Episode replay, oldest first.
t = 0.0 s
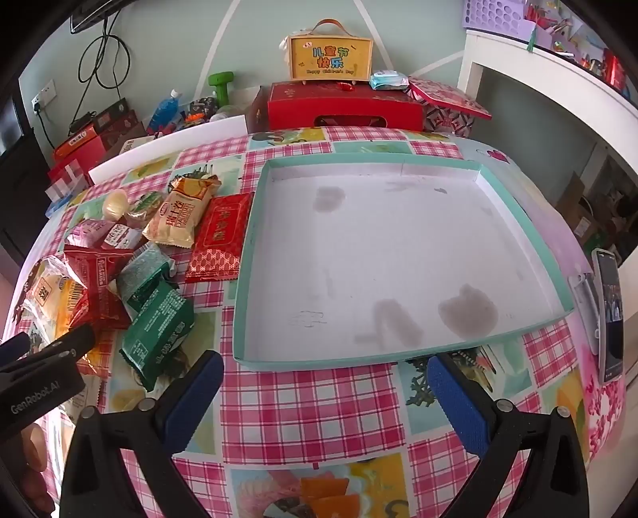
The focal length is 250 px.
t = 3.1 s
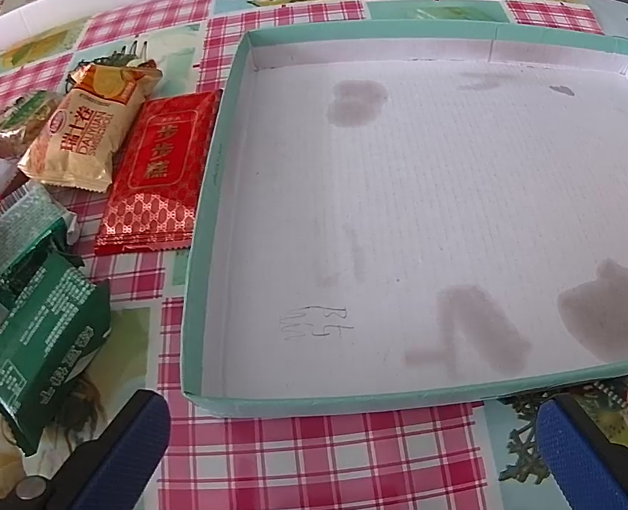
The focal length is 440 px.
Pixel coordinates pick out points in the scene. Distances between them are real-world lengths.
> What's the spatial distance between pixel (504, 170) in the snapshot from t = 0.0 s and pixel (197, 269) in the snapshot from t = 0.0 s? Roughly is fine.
19 inches
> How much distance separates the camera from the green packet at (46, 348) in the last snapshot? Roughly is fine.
6 inches
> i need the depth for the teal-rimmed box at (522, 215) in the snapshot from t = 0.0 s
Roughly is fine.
8 inches
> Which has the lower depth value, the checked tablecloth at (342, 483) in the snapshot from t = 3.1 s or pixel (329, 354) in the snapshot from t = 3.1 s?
the checked tablecloth at (342, 483) in the snapshot from t = 3.1 s
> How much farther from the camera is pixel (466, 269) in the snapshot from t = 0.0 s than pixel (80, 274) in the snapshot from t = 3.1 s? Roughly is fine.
1 inch
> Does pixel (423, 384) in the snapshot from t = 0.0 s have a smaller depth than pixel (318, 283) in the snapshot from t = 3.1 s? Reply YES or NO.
YES
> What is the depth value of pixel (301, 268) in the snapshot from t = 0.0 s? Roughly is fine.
8 inches
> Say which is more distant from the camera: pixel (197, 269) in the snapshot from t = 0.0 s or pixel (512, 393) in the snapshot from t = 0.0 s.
pixel (197, 269) in the snapshot from t = 0.0 s
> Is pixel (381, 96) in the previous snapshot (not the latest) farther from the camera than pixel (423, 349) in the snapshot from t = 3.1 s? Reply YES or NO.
YES
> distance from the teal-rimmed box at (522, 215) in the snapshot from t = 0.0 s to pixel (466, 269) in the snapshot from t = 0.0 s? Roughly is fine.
5 inches
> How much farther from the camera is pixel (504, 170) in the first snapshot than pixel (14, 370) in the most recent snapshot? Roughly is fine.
6 inches
